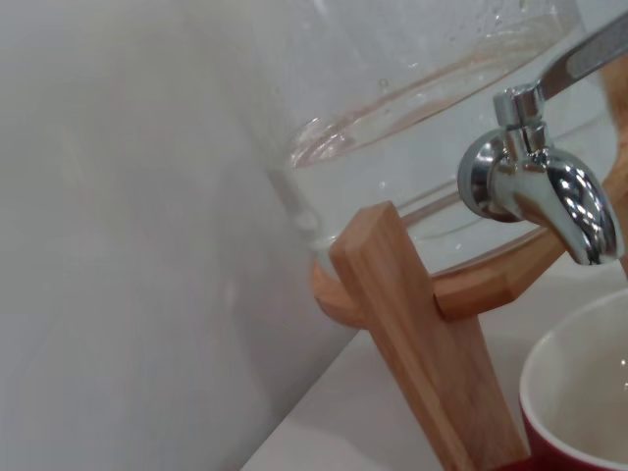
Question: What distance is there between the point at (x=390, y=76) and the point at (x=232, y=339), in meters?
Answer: roughly 0.207 m

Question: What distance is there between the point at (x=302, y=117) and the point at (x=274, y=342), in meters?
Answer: roughly 0.183 m

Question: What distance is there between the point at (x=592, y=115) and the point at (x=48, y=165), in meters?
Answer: roughly 0.253 m

